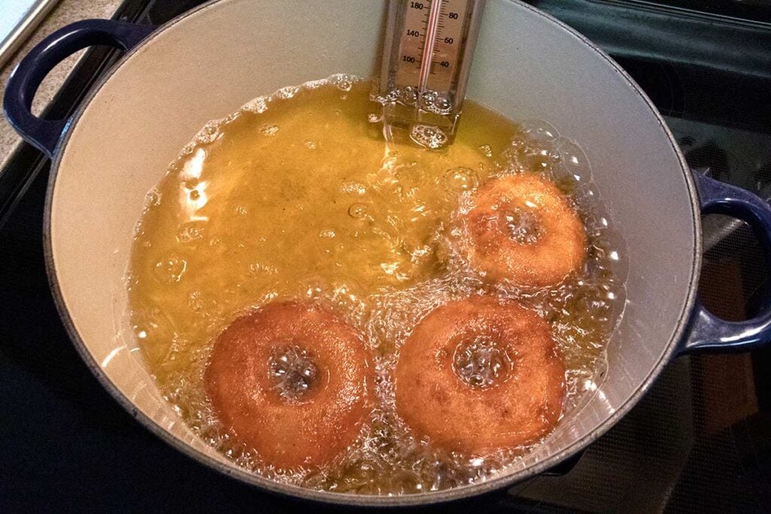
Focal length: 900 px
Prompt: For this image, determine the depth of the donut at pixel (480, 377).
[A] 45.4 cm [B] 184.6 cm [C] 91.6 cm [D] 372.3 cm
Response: A

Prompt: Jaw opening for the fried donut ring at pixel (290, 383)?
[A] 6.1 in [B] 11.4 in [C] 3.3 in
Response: C

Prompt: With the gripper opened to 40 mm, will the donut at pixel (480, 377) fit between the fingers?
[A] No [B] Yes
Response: A

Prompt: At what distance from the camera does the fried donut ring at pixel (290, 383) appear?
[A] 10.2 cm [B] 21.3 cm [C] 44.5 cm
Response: C

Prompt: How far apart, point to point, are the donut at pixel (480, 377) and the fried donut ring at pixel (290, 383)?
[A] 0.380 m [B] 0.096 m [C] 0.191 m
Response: B

